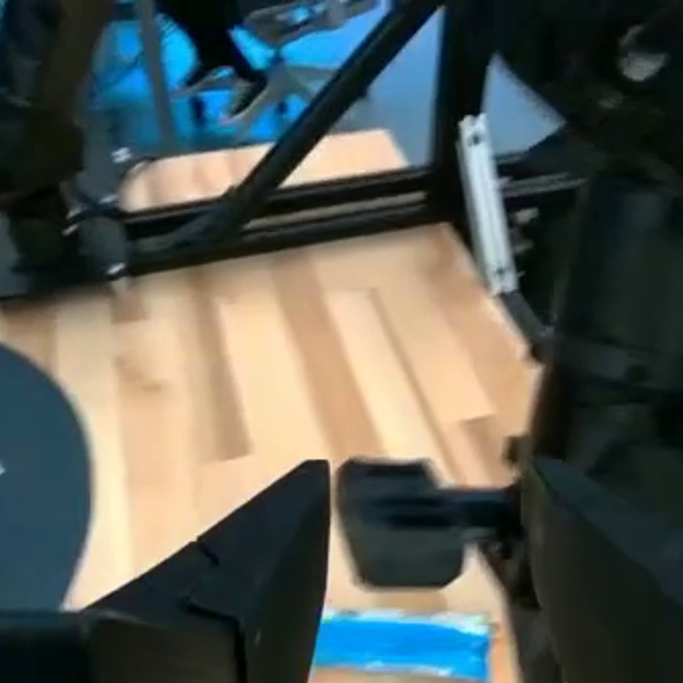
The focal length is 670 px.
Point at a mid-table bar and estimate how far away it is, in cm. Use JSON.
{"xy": [405, 647], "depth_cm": 36.4}
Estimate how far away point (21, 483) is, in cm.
44.4
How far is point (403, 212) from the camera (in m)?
0.636
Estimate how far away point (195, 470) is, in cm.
45.5
